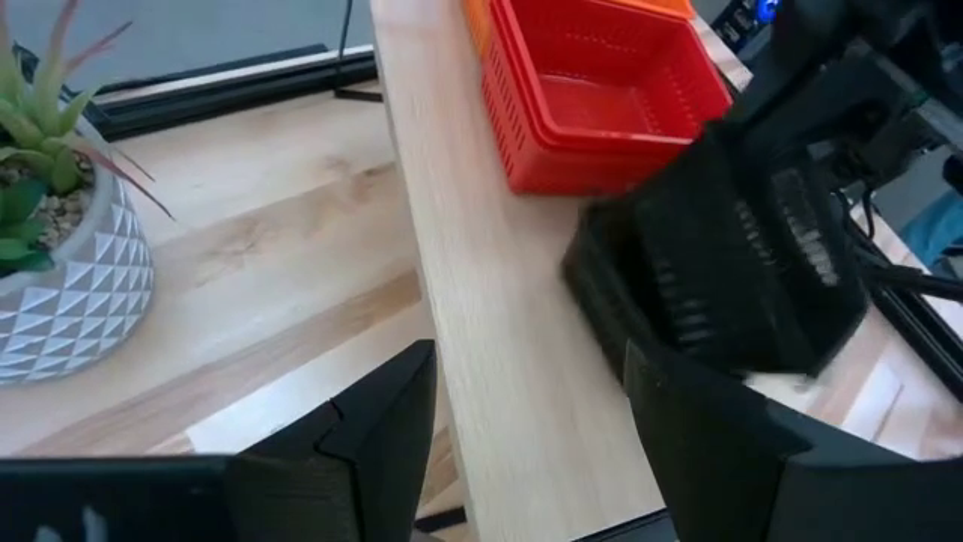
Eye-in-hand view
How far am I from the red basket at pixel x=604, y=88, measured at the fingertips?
31.8cm

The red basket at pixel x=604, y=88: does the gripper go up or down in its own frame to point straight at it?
up

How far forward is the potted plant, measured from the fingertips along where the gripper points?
11.7cm

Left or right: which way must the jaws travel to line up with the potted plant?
left

